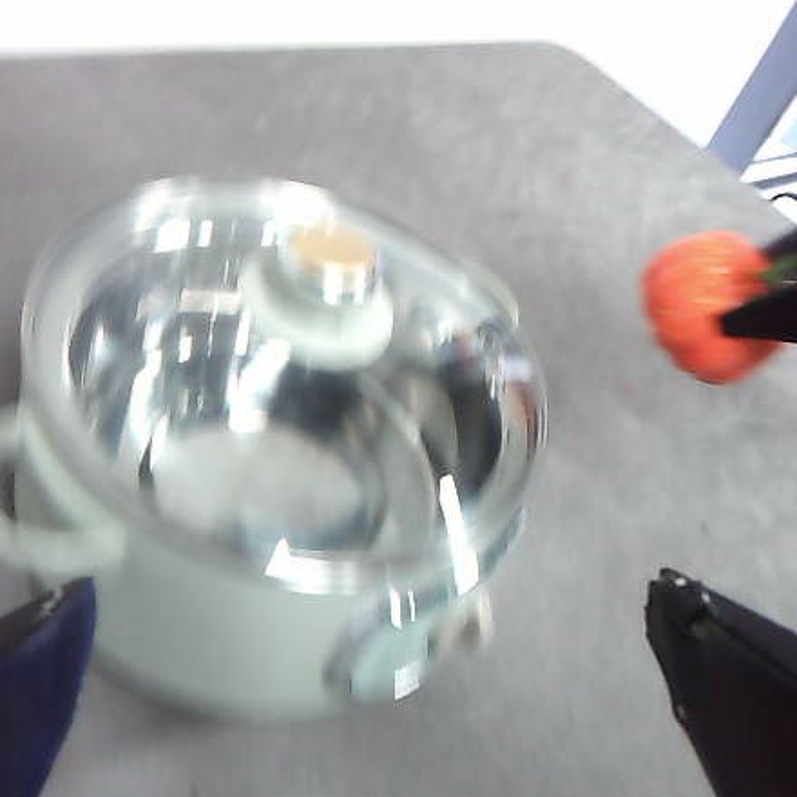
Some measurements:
<question>If grasping right here misses the orange pumpkin, should the retry be further to the left or right in the camera view?</question>
<answer>right</answer>
<question>Shifting my gaze from the orange pumpkin to the lid in this shot, do my eyes move left or right?</question>
<answer>left</answer>
